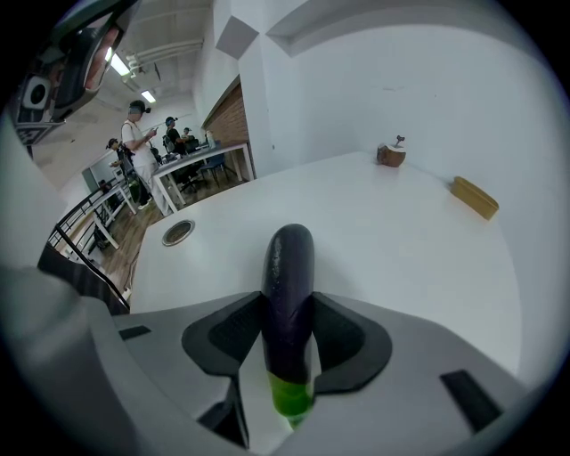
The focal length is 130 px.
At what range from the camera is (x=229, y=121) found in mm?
1916

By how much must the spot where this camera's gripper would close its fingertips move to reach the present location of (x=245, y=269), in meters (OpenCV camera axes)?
(-0.041, -0.003, 0.041)

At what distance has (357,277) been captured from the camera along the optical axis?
127mm

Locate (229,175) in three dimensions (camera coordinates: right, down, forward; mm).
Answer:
(-1476, -1305, 3192)

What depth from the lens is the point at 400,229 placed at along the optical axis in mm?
169

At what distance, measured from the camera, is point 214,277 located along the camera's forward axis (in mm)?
141

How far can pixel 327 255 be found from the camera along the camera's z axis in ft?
0.50

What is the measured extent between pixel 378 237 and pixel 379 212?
0.213 ft

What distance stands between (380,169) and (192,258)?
0.52m

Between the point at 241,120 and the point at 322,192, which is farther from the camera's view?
the point at 241,120

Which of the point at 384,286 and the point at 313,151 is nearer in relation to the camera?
the point at 384,286

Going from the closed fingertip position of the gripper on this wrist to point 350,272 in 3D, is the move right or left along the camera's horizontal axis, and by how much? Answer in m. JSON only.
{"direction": "right", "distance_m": 0.076}

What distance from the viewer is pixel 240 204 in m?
0.26

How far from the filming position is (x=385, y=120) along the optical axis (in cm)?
38.7

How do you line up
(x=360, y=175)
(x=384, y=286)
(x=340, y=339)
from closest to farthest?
1. (x=340, y=339)
2. (x=384, y=286)
3. (x=360, y=175)

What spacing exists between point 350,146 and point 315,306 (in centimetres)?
74.0

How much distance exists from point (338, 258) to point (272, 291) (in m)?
0.09

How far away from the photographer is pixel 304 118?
727 millimetres

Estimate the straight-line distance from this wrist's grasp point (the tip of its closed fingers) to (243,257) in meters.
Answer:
0.07

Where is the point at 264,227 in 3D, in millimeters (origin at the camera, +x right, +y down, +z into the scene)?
(-34, 2, 199)

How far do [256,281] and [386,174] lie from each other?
0.44 meters

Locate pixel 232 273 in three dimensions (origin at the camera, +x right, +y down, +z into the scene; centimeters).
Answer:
(-6.3, 5.5, 14.4)

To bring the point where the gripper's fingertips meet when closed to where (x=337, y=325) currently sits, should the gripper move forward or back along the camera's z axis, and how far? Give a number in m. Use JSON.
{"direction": "back", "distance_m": 0.039}

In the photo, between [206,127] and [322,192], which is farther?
[206,127]

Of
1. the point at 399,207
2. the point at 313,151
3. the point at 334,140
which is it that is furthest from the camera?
the point at 313,151

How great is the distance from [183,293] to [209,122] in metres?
4.99

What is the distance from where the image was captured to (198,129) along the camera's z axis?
415.7 centimetres
